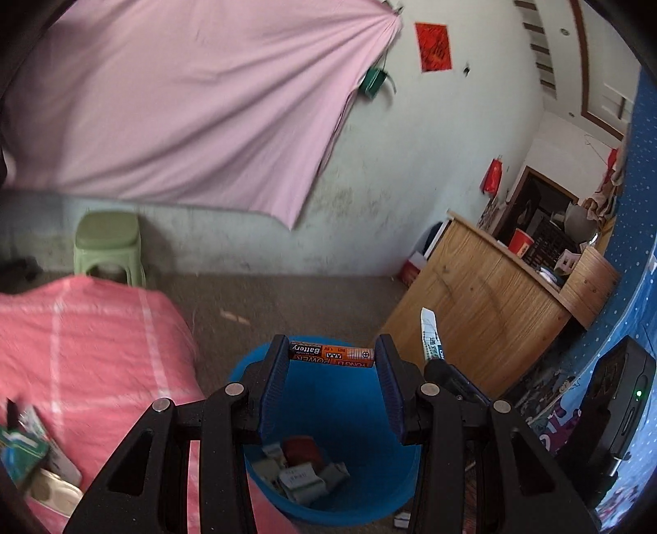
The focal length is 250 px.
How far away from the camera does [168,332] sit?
21.9 centimetres

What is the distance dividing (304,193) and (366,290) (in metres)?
0.86

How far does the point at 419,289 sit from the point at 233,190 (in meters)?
0.74

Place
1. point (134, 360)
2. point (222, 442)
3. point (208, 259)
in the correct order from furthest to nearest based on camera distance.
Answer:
1. point (208, 259)
2. point (134, 360)
3. point (222, 442)

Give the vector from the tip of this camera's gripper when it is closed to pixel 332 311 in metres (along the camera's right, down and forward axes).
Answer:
(0.016, 0.141, 1.152)

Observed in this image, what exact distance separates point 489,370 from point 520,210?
11.308 feet

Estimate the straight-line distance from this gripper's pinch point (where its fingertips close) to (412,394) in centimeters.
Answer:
6.3

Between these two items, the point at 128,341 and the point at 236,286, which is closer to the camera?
the point at 128,341

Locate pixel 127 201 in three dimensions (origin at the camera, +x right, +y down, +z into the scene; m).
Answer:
(-0.718, -0.266, 0.650)

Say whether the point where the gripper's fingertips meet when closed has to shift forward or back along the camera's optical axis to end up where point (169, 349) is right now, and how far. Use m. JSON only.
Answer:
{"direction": "forward", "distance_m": 0.069}

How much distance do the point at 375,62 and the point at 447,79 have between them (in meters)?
0.68

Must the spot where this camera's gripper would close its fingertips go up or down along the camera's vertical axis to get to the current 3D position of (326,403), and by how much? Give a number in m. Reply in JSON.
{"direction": "down", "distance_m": 0.188}

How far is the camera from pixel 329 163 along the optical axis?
107.4cm

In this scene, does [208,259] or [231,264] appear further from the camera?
[231,264]

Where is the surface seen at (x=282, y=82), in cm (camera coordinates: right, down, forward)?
(-16.4, -67.8, 67.6)

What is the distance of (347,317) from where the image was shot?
1.30m

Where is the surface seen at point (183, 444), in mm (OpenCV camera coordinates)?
(-49, 56, 60)

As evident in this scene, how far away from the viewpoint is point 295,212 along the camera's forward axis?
1.00m

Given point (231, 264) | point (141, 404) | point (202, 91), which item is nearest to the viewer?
point (141, 404)

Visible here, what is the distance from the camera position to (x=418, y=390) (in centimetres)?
7.4

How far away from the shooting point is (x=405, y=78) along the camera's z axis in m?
0.94

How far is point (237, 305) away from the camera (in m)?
1.01

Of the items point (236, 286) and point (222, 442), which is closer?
point (222, 442)

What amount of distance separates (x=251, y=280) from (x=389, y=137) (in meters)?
1.01

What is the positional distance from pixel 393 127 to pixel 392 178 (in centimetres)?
31.5

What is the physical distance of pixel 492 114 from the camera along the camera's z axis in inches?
57.87

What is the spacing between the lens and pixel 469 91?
1.19 m
